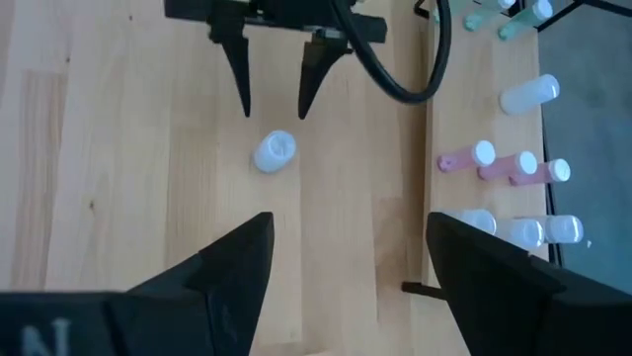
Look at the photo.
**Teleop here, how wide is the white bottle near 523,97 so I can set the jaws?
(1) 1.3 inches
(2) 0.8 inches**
1

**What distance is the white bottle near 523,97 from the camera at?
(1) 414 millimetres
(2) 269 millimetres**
1

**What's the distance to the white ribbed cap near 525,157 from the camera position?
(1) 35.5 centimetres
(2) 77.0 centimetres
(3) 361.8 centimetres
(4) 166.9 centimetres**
1

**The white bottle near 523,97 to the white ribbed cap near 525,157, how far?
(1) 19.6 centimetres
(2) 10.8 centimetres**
2

